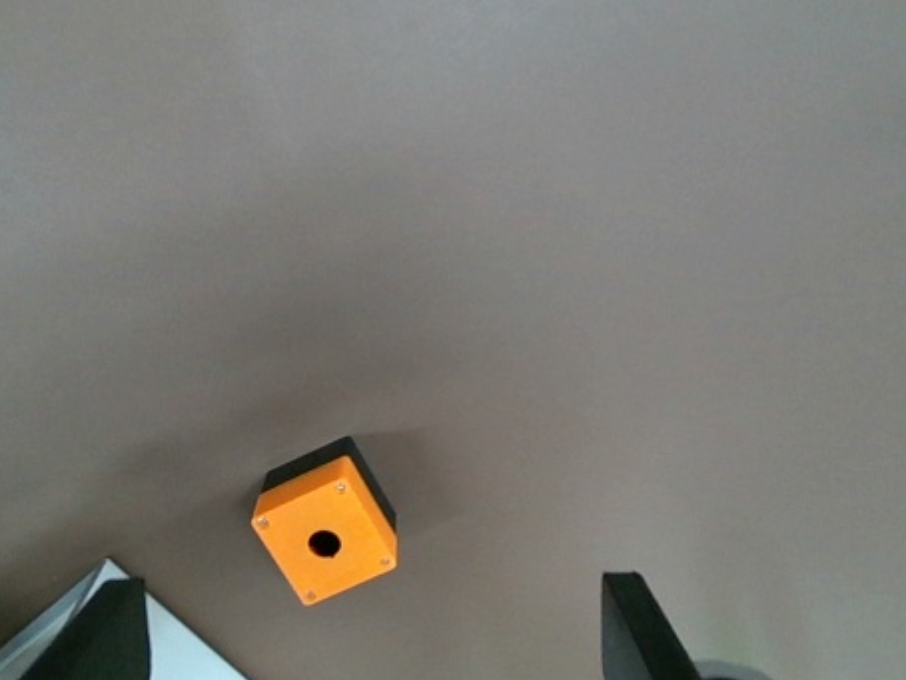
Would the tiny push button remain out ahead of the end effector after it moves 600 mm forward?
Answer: No.
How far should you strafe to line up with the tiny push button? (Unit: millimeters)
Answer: Left by 54 mm.
